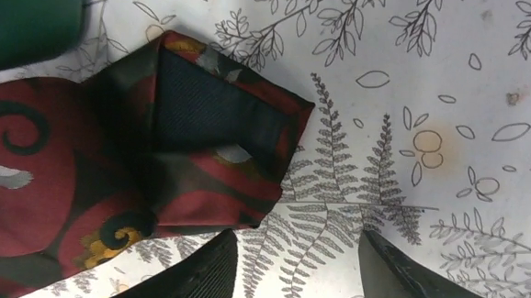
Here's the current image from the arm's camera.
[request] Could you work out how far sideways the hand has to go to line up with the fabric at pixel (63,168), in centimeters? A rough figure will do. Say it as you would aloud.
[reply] eight centimetres left
